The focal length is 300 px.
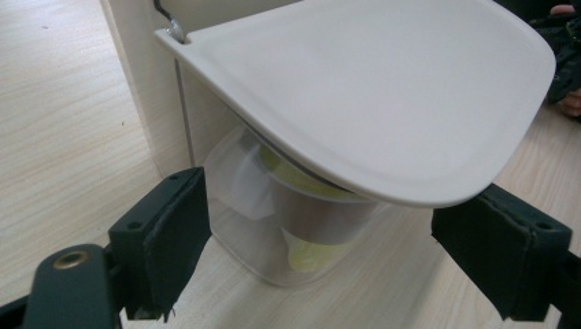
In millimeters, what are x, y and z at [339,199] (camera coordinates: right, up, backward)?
(15, -11, -90)

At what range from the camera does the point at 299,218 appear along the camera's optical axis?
0.344 feet

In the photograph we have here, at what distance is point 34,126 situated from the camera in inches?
7.76

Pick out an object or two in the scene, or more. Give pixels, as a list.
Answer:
- clear tub (302, 226)
- lid (384, 88)

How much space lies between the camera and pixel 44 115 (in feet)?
0.67

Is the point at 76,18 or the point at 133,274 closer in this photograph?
the point at 133,274

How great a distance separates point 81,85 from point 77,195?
0.328 feet

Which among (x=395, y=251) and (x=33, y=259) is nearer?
(x=33, y=259)

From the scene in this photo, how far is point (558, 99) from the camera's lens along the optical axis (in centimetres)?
28.1

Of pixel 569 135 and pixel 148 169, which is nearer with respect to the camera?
pixel 148 169

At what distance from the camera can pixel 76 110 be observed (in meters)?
0.21

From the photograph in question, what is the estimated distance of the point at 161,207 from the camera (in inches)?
2.84

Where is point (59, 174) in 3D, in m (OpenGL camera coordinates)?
(-0.141, -0.007, -0.181)

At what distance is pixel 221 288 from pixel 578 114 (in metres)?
0.41

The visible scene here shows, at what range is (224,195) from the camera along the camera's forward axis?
5.59 inches

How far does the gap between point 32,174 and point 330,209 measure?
0.615 feet

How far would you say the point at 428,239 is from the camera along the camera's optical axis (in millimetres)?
205

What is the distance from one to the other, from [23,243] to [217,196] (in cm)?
10.7
